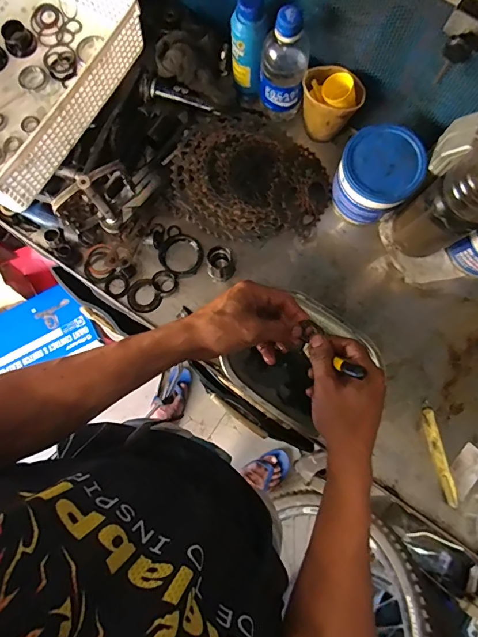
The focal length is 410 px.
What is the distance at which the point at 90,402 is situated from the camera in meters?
0.406

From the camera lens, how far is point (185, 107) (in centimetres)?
64.2

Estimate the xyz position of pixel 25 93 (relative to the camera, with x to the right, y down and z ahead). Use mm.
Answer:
(-306, -323, 592)

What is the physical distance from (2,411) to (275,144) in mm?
481

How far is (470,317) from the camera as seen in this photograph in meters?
0.589

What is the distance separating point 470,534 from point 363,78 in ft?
1.981

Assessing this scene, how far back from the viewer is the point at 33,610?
0.198 m

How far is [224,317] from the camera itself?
42.5 centimetres

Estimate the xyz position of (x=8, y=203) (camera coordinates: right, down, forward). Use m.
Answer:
(-0.299, -0.150, 0.536)

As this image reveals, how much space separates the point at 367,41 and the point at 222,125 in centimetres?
21.6

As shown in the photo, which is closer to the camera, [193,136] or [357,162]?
[357,162]

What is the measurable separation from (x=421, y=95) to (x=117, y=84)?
40.9 centimetres

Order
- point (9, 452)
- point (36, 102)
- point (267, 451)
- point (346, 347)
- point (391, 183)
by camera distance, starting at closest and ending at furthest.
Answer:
point (9, 452) → point (346, 347) → point (391, 183) → point (36, 102) → point (267, 451)

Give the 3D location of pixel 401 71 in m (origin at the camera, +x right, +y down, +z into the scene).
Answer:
(0.202, -0.306, 0.513)

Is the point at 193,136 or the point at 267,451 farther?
the point at 267,451

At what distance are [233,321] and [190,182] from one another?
264mm

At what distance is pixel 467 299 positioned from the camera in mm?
594

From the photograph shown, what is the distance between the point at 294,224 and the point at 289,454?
944 mm

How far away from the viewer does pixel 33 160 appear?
52.3 cm

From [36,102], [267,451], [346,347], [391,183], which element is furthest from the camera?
[267,451]

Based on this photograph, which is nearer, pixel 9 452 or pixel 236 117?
pixel 9 452

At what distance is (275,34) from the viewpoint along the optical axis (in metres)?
0.496

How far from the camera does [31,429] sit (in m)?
0.379
